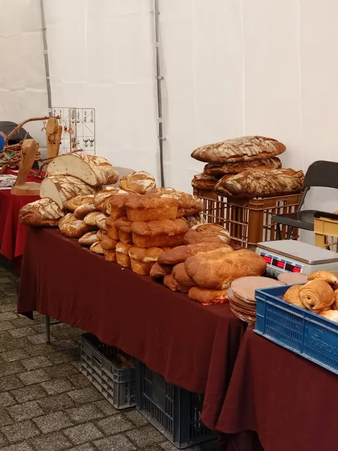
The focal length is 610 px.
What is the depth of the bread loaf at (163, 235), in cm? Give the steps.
Endpoints: (131, 232), (188, 230)
Real span: about 25.6 cm
Span in the image = sqrt((188 - 131)^2 + (232 - 230)^2) = 57 px
Depth = focal length * real span / span in the image = 610 * 25.6 / 57 = 274.0 cm
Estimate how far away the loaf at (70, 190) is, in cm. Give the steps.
Endpoints: (39, 195), (95, 190)
Real span: about 33.0 cm
Span in the image = sqrt((95 - 39)^2 + (195 - 190)^2) = 56 px
Depth = focal length * real span / span in the image = 610 * 33.0 / 56 = 359.5 cm
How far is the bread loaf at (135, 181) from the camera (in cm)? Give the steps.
Endpoints: (119, 182), (155, 182)
Real span: about 17.9 cm
Span in the image = 155 - 119 = 36 px
Depth = focal length * real span / span in the image = 610 * 17.9 / 36 = 303.3 cm
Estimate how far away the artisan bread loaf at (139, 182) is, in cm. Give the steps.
Endpoints: (119, 182), (155, 182)
Real span: about 17.9 cm
Span in the image = 155 - 119 = 36 px
Depth = focal length * real span / span in the image = 610 * 17.9 / 36 = 303.3 cm
